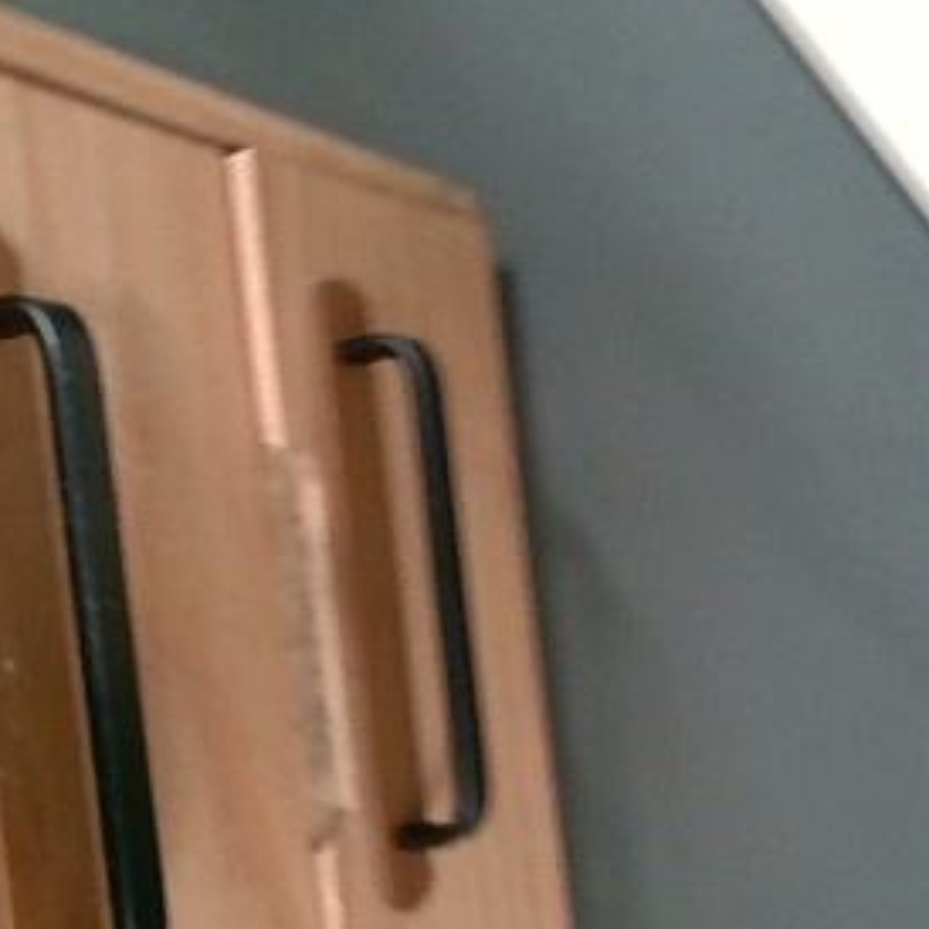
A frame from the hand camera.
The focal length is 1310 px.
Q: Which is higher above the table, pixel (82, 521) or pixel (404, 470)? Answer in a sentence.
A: Of pixel (82, 521) and pixel (404, 470), pixel (82, 521) is higher.
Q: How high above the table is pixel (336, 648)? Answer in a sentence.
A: Pixel (336, 648) is 6.1 inches above the table.
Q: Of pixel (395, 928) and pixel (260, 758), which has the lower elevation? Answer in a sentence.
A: Of pixel (395, 928) and pixel (260, 758), pixel (395, 928) is lower.
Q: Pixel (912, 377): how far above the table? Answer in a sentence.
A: Pixel (912, 377) is 0.0 inches above the table.
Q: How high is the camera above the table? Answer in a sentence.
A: The camera is 19.0 inches above the table.
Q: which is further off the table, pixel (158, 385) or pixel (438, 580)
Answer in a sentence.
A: The one that's higher is pixel (158, 385).
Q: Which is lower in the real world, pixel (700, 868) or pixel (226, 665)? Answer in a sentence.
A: Of pixel (700, 868) and pixel (226, 665), pixel (700, 868) is lower.
